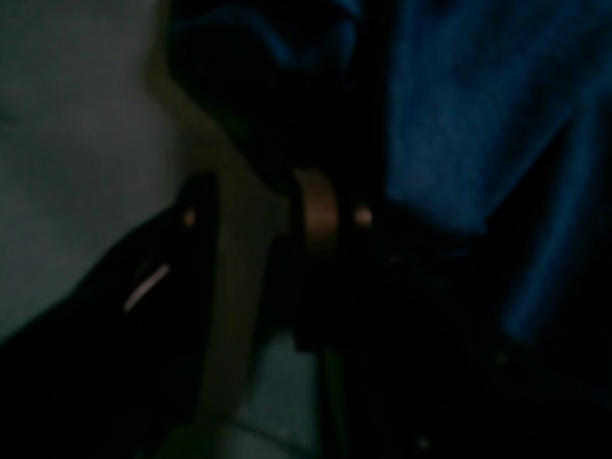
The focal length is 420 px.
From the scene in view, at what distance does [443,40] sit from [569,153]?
0.05 metres

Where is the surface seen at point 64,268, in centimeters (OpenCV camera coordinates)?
(-7.3, 1.2, 12.0)

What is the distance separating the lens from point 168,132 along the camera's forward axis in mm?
131

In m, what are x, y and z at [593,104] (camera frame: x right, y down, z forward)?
(0.086, -0.038, 0.135)

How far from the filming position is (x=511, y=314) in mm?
123

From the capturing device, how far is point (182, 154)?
0.13 metres

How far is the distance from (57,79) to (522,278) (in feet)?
0.51

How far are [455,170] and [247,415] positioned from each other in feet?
0.30

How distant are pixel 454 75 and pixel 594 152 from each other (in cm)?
4.9

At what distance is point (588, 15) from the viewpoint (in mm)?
137

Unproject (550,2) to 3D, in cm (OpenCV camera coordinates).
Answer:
(7.3, -6.8, 13.5)

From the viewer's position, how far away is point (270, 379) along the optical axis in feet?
0.40

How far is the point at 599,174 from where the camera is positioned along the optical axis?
5.31 inches

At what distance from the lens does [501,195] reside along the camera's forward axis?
12.9cm

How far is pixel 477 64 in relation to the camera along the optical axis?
5.14 inches

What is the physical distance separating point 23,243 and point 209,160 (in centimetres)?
6.2

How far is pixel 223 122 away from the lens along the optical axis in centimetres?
13.4
